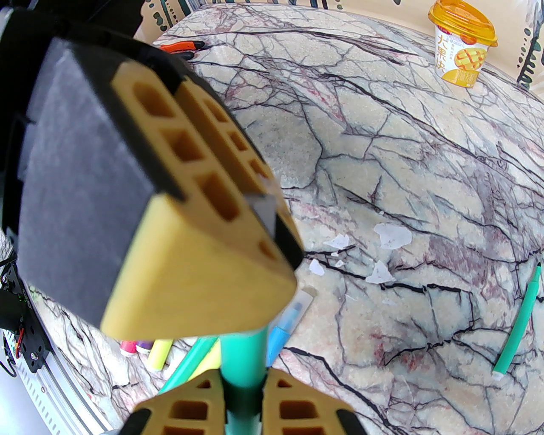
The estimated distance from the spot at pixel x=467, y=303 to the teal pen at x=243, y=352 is 0.22 meters.
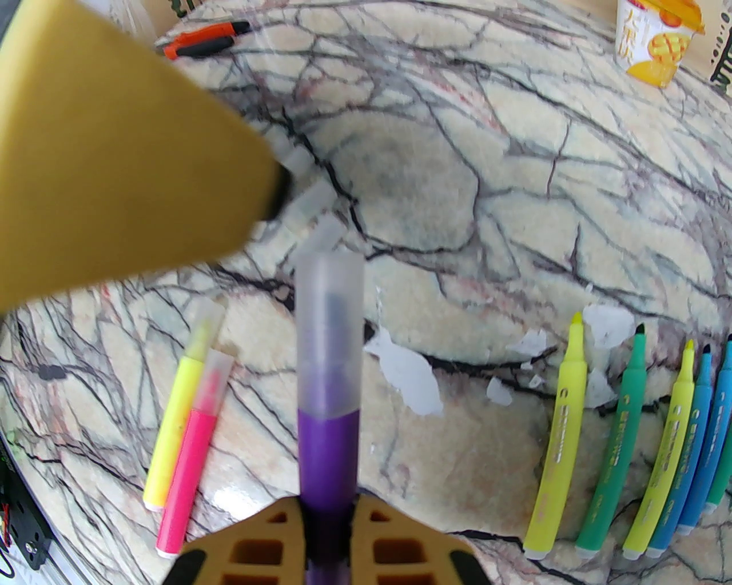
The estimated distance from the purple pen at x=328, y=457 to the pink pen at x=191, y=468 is 0.14 meters.
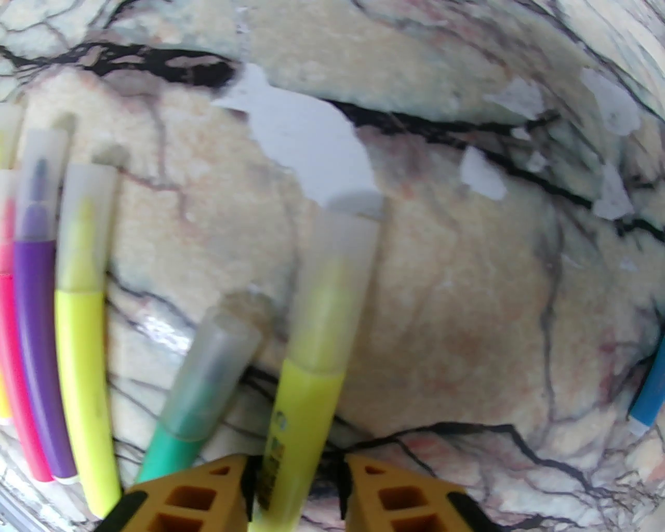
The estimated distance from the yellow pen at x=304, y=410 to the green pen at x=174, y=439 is 0.04 meters.
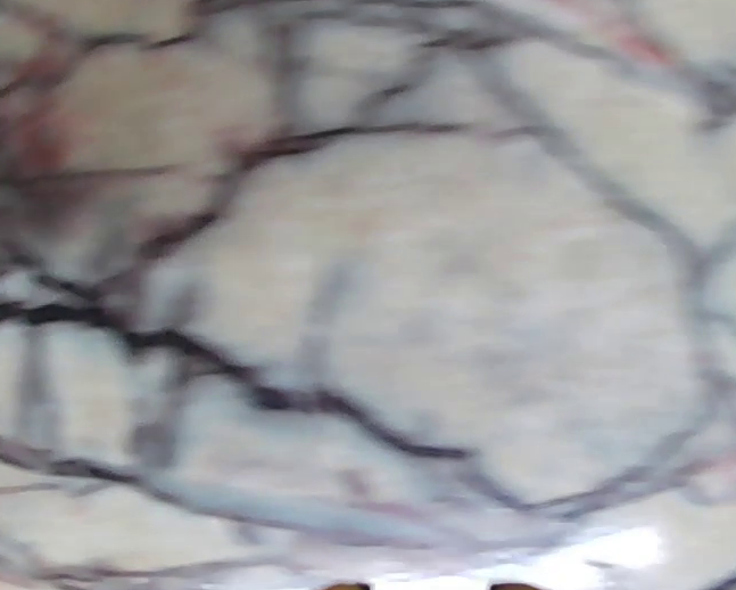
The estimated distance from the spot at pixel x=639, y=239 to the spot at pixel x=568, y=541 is 0.08 meters.
